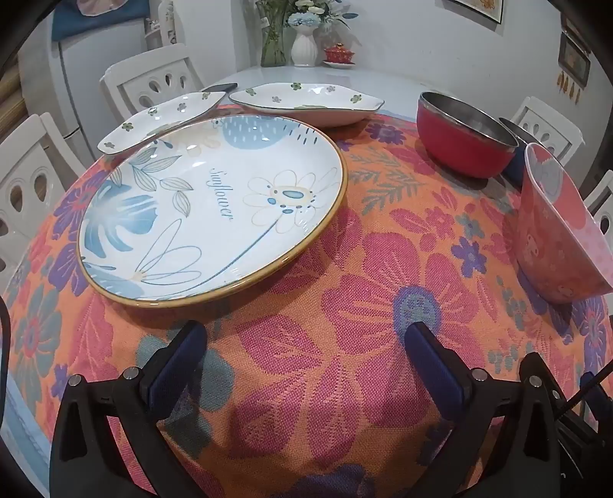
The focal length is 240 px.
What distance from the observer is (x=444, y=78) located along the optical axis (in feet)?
1.962

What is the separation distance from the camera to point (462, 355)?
0.097 metres

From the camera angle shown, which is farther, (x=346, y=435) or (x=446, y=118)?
(x=446, y=118)

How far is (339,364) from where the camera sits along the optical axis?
3.89 inches

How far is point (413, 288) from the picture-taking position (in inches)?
4.81

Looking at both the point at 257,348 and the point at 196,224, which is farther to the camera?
the point at 196,224

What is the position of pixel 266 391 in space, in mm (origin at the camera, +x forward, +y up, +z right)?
(91, -60, -17)

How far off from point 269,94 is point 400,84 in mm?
514

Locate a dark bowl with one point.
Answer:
(515, 132)

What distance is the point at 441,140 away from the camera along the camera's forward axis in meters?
0.172

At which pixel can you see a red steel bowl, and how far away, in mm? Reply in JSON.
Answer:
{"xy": [465, 134], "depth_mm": 146}

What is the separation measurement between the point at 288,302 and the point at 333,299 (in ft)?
0.075

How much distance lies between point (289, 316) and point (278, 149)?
5.68 inches

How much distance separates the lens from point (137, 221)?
0.144 metres

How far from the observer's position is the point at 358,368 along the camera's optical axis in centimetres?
9.7

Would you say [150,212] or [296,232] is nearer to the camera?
[296,232]

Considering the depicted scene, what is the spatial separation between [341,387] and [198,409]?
6.7 centimetres

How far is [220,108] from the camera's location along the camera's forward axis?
0.983 feet

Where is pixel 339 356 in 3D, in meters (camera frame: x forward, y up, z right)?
(0.101, -0.047, 0.016)

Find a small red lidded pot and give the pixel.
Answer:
(337, 53)
